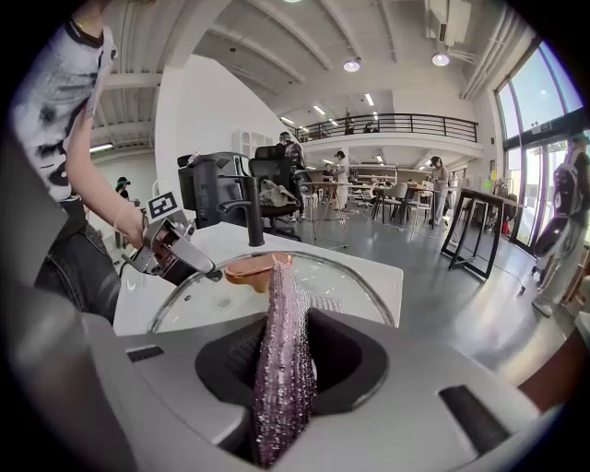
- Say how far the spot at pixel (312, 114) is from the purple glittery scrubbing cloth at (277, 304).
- I'd say 7.09 m.
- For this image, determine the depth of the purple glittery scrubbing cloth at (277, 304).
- Depth: 0.08 m.
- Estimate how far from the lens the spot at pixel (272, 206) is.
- Maybe 1.36 m.
